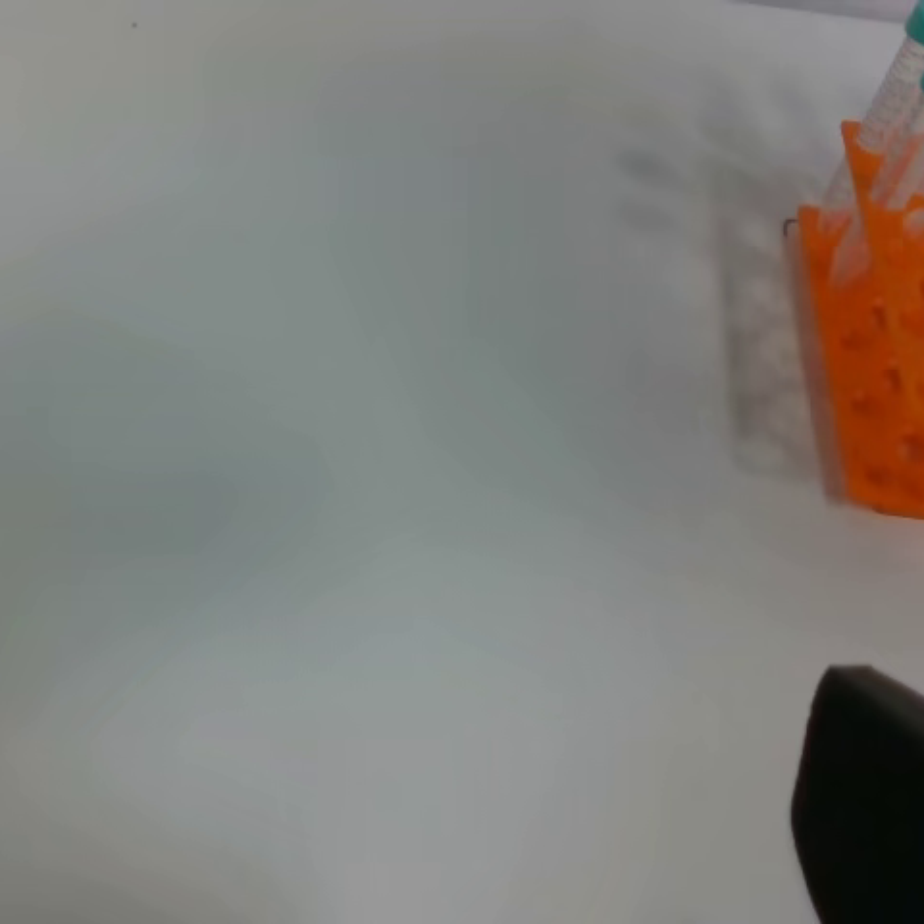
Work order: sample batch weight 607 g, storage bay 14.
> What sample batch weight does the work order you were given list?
607 g
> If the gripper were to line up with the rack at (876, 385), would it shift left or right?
Right.
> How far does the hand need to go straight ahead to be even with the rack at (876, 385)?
About 13.6 in.
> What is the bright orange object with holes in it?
It is a rack holding tubes.
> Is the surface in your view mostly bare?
Yes, most of the surface is empty.
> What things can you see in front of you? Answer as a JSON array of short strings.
["orange rack", "clear tubes with teal caps", "pale tabletop", "black object at the lower right edge"]
